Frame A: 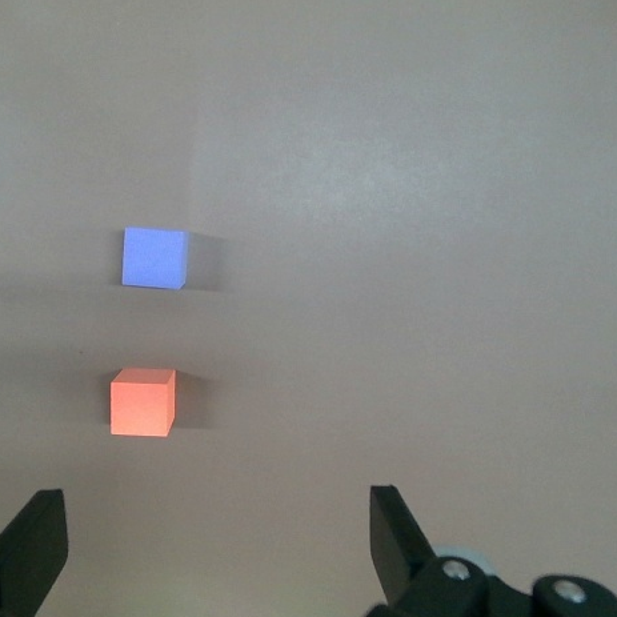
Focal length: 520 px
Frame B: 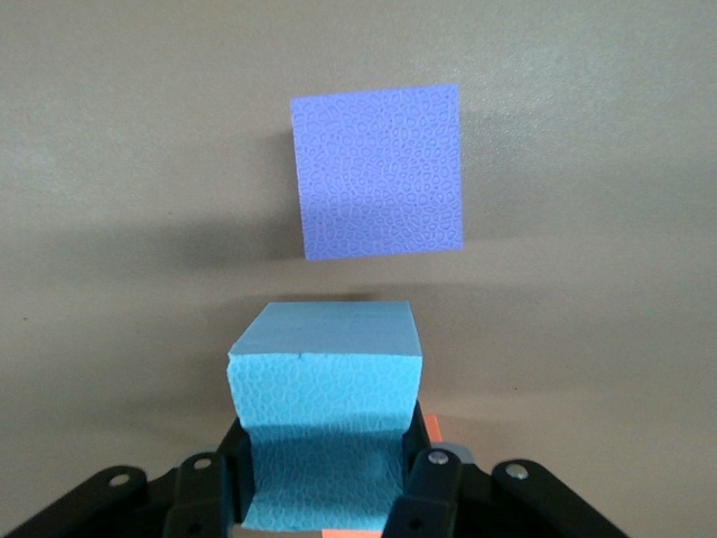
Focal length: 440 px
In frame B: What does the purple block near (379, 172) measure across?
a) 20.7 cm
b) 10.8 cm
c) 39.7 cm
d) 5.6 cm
d
